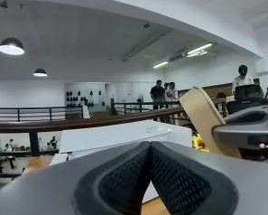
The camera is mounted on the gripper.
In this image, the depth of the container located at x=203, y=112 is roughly 0.213 m.
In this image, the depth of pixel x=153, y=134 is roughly 0.471 m.
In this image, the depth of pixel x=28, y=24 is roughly 2.499 m.
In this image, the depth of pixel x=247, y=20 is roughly 2.732 m.
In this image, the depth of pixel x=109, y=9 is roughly 1.228 m.
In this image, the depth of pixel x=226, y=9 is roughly 2.152 m.
